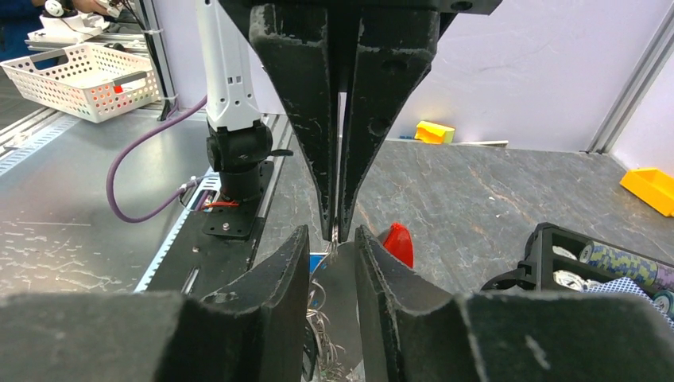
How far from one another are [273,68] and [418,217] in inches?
19.15

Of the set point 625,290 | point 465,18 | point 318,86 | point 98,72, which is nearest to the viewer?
point 318,86

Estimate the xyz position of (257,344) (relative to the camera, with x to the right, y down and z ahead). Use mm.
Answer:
(-12, 23, 52)

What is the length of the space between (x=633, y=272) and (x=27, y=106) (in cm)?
119.2

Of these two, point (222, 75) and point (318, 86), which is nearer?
point (318, 86)

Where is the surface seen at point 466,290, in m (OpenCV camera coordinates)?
(0.172, 0.128, 0.449)

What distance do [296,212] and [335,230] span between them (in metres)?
0.39

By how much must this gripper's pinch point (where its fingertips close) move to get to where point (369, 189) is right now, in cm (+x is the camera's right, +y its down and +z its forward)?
(6.1, -2.2, 46.0)

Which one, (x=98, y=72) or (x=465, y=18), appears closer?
(x=465, y=18)

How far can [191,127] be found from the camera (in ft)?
2.47

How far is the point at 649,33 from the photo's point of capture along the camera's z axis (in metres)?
0.67

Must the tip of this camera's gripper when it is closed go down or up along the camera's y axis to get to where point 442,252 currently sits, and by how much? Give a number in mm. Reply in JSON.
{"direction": "down", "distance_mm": 71}

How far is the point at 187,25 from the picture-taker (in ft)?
2.31

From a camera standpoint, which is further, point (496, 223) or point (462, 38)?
point (462, 38)

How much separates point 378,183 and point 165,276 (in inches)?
14.64

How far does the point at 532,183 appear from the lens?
25.61 inches

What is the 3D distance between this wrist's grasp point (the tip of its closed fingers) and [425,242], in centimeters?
39.2

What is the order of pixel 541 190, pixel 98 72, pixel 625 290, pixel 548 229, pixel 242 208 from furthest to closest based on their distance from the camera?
pixel 98 72 → pixel 541 190 → pixel 242 208 → pixel 548 229 → pixel 625 290

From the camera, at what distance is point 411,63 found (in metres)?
0.10

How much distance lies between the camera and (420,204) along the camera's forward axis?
0.58 meters

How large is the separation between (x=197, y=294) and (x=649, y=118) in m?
0.90

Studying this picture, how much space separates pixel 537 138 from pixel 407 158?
367 mm

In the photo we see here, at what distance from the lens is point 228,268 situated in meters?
0.46

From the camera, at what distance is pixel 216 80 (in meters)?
0.41

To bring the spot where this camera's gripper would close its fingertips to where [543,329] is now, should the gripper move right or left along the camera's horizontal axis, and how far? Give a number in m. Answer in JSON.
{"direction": "right", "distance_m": 0.021}

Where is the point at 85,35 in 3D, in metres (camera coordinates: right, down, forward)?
(-0.829, -0.520, 1.130)

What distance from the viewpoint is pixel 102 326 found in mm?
32
